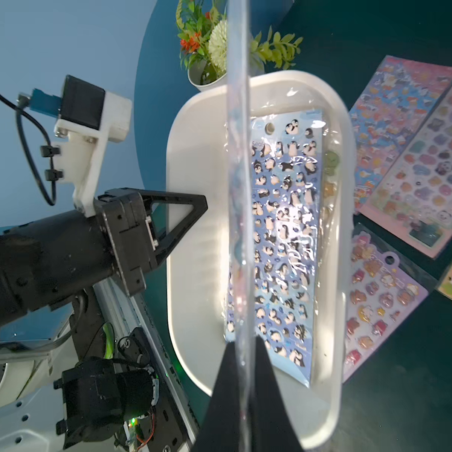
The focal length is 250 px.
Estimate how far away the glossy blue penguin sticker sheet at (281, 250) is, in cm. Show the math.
True size ≈ 19.4 cm
Edges: (276, 367), (288, 113)
Apparent size = √((288 − 276)² + (367 − 113)²) = 254 px
Distance = focal length × true size / apparent size = 250 × 19.4 / 254 = 19.1 cm
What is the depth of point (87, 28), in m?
0.407
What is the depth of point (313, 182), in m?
0.183
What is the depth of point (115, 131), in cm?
19.2
